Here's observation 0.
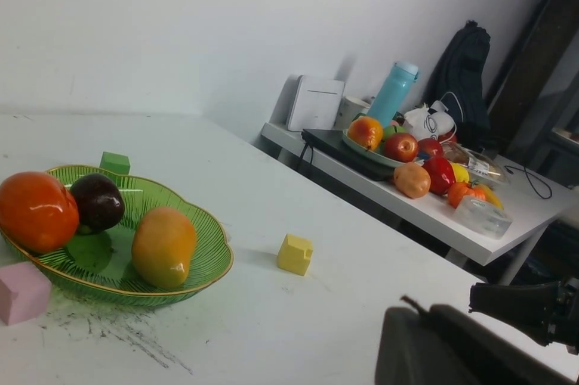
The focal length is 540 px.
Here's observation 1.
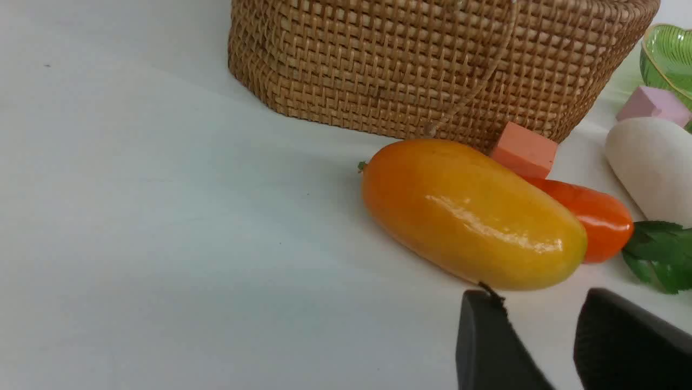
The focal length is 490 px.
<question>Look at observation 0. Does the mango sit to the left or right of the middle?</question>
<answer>left</answer>
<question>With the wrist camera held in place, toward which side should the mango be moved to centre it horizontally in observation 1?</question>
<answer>left</answer>
